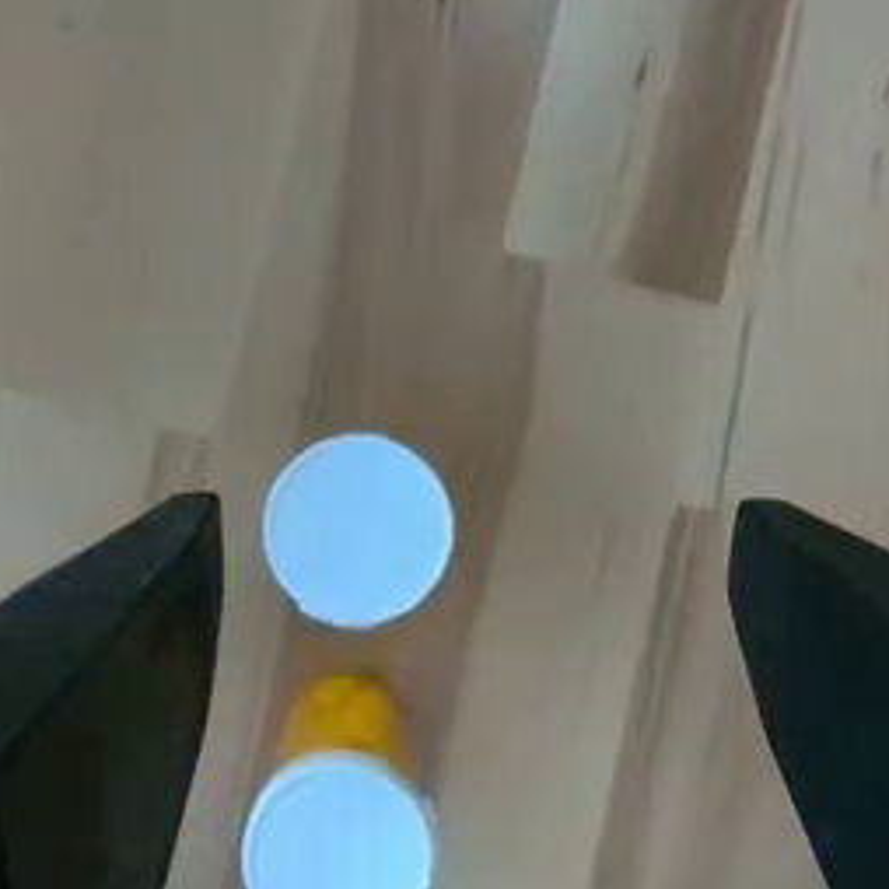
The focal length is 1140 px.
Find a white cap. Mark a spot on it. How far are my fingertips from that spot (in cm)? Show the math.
Where the fingertips would meet: at (500, 554), depth ≈ 11.0 cm
White cap: at (362, 526), depth ≈ 15.1 cm
Ahead = object depth - fingertip depth = 15.1 - 11.0 = 4.1 cm
Right of the fingertips ≈ -1.5 cm
Down from the fingertips ≈ 0.4 cm
Total distance = √(ahead² + right² + down²) = √(4.1² + (-1.5)² + 0.4²) = 4.4 cm
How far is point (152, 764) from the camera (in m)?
0.082
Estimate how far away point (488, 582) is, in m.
0.209
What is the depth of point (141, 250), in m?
0.211
